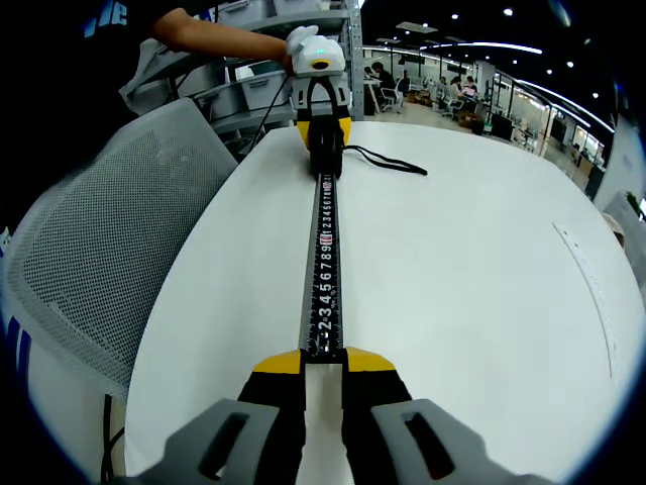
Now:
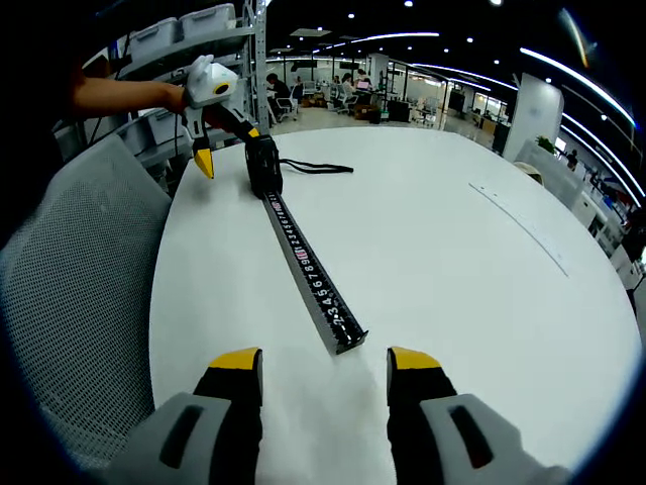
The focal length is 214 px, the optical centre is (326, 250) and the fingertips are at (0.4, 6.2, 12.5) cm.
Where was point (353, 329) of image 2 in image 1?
[334, 342]
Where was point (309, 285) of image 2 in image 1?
[314, 275]
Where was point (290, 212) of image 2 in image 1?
[337, 194]
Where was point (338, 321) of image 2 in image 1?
[324, 326]
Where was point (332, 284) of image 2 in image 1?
[340, 282]
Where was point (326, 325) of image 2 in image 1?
[308, 325]
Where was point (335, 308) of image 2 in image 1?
[329, 310]
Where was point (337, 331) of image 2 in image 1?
[314, 337]
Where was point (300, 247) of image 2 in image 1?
[329, 231]
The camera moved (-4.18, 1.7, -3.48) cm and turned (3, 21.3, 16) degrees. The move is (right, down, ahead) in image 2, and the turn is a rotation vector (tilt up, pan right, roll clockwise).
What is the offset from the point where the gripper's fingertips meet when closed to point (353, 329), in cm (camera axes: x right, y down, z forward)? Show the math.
Same point in image 1: (334, 342)
Lens distortion: small
Without the rotation = (334, 342) rotated by (-3, -21.3, -16) degrees = (281, 364)
Parallax in x = 281 − 353 = -72 px
Pixels from centre = 281 − 326 = -45 px
Depth = (focal length × move right − pixels from centre × move ahead) / parallax = (214 × (-4.18) − (-45) × (-3.48)) / (-72) = (-894.52 − 156.6) / (-72) = -1051.12 / (-72) = 14.6 cm
Right of the camera ≈ 1.9 cm
Down from the camera ≈ 5.7 cm
Offset = (right, down, depth) − fingertips = (1.9, 5.7, 14.6) − (0.4, 6.2, 12.5) = (1.5, -0.5, 2.1) cm
Between the fingers? no
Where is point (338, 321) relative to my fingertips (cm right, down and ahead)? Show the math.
Same point in image 1: (324, 326)
Lens distortion: small
Without the rotation = (324, 326) rotated by (-3, -21.3, -16) degrees = (266, 353)
Parallax in x = 266 − 338 = -72 px
Pixels from centre = 266 − 326 = -60 px
Depth = (focal length × move right − pixels from centre × move ahead) / parallax = (214 × (-4.18) − (-60) × (-3.48)) / (-72) = (-894.52 − 208.8) / (-72) = -1103.32 / (-72) = 15.3 cm
Right of the camera ≈ 0.9 cm
Down from the camera ≈ 5.3 cm
Offset = (right, down, depth) − fingertips = (0.9, 5.3, 15.3) − (0.4, 6.2, 12.5) = (0.5, -0.9, 2.8) cm
Between the fingers? no
